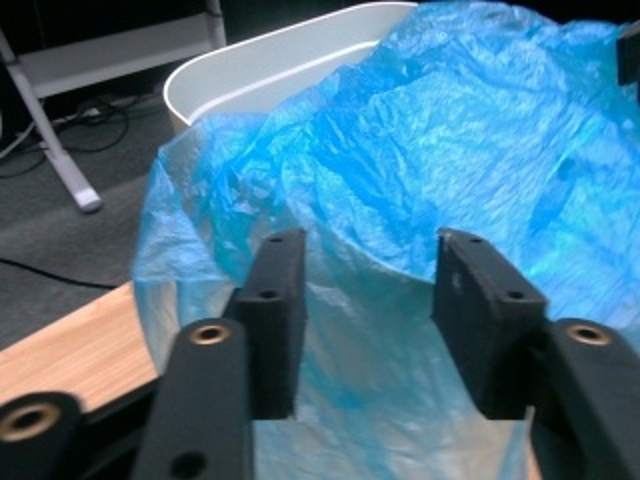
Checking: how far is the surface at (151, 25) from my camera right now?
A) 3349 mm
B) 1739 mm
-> B
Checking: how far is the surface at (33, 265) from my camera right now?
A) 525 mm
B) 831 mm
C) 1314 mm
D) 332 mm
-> C
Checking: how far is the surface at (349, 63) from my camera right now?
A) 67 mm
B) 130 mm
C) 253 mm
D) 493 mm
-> C
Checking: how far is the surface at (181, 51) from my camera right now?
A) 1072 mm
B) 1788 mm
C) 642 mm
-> B
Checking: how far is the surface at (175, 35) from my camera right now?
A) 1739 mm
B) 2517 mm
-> A
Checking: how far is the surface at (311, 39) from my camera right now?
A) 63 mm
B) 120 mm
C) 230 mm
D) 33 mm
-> C
